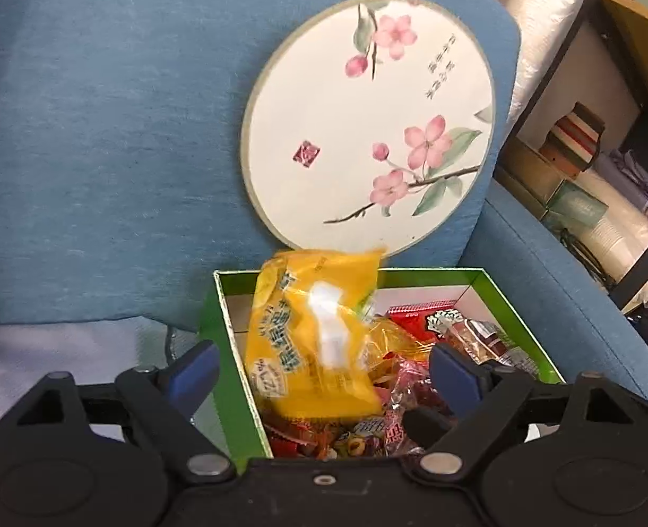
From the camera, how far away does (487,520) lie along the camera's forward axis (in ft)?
0.15

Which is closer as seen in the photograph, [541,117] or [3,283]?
[3,283]

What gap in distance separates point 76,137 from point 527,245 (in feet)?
1.29

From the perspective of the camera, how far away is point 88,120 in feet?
0.59

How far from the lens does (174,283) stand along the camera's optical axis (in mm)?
265

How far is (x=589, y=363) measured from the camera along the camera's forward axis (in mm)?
297

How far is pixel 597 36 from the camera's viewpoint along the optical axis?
44.8cm

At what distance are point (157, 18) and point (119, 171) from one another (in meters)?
0.09

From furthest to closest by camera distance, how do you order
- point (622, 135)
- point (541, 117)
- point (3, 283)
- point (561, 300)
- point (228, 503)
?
point (622, 135)
point (541, 117)
point (561, 300)
point (3, 283)
point (228, 503)

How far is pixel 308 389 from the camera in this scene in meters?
0.19

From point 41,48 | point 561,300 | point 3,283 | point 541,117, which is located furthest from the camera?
point 541,117

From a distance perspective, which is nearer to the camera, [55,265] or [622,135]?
[55,265]

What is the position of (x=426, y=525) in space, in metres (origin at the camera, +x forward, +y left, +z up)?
(0.048, -0.015, -0.039)

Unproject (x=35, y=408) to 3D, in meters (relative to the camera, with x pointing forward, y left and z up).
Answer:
(0.071, 0.069, -0.035)

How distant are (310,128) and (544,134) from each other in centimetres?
46.1

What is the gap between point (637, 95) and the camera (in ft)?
2.01

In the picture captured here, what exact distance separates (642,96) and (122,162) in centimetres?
96.9

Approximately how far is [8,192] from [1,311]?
8.8cm

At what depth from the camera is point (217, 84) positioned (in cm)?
21.0

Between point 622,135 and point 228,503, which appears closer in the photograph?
point 228,503

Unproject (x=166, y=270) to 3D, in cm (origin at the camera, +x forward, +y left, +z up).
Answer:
(25.7, 10.7, -0.5)

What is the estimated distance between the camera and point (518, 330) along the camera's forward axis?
1.146 feet

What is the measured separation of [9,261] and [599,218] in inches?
28.93
